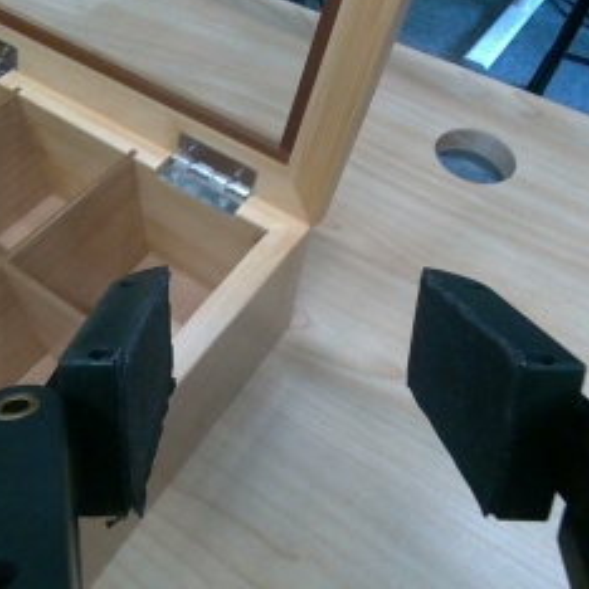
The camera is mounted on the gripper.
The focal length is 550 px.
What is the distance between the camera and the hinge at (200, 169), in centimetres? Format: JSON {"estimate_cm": 22.1}
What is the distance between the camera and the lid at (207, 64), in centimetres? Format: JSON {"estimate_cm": 38.6}
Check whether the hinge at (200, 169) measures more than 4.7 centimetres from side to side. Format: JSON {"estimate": false}
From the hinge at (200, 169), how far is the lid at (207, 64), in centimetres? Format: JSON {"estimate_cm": 19.8}
